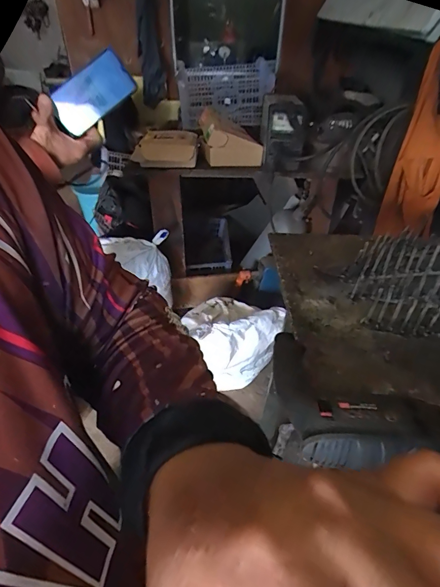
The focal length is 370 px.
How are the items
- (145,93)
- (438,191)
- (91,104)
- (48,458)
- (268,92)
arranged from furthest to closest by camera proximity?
1. (145,93)
2. (268,92)
3. (438,191)
4. (91,104)
5. (48,458)

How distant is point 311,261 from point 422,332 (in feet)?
0.765

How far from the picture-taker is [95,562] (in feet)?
0.661

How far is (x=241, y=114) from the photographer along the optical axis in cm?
172.9

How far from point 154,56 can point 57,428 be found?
2.363m

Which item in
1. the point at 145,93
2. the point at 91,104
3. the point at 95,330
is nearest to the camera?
the point at 95,330

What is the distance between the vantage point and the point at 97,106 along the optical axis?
0.652 meters

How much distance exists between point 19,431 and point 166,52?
2.509 meters

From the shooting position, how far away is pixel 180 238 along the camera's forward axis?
5.213 ft

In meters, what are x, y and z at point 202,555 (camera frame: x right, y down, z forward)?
(-0.005, 0.073, 0.104)

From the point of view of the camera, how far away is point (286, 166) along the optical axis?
53.78 inches

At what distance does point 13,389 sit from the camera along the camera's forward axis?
0.573 ft

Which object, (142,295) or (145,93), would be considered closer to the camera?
(142,295)

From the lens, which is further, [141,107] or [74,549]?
[141,107]

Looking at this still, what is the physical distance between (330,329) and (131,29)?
2076mm

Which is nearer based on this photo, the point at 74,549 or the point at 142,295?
the point at 74,549

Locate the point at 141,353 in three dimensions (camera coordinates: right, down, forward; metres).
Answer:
(-0.055, 0.042, 0.261)

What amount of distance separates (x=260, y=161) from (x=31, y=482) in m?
1.407

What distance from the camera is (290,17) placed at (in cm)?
178.4

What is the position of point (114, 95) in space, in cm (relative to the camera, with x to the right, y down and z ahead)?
(-18.2, -34.0, 63.9)

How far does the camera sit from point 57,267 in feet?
0.753

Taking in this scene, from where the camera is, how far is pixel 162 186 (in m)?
1.538

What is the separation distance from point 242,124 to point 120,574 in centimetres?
176.0
